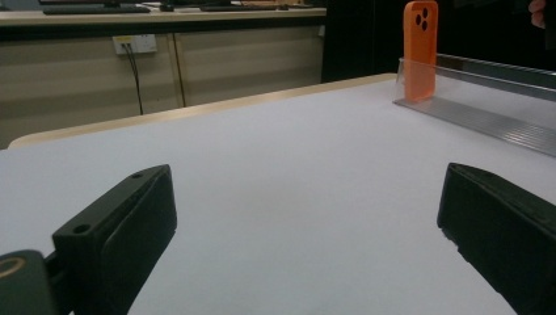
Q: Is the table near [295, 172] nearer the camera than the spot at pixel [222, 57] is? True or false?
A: True.
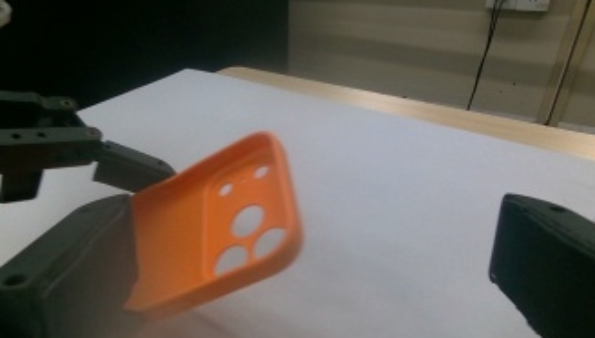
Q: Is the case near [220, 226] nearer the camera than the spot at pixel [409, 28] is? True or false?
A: True.
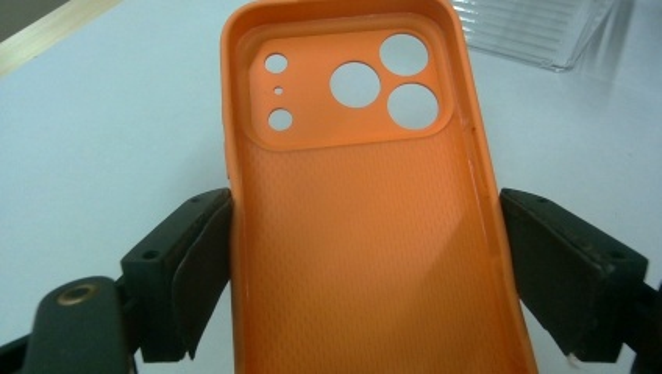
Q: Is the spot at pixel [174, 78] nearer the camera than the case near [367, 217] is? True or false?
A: False.
